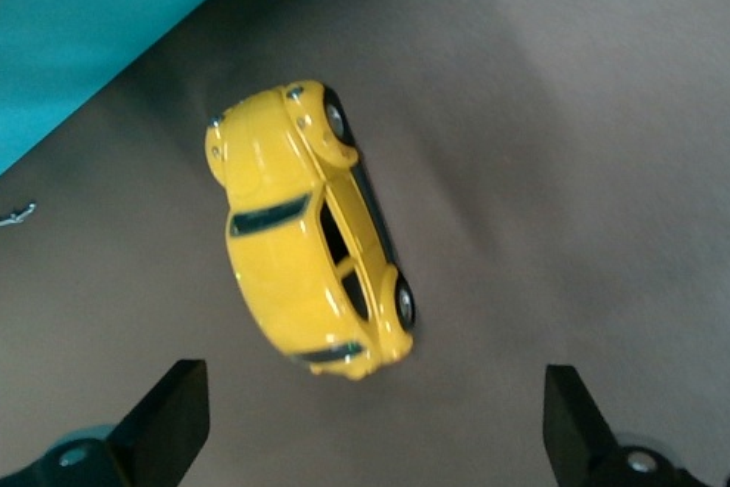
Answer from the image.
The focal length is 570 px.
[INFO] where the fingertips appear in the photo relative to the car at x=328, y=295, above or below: Below.
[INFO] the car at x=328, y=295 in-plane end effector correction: Left: 16 millimeters, up: 25 millimeters.
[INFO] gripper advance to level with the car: 15 millimeters.
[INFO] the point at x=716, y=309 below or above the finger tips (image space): Above.
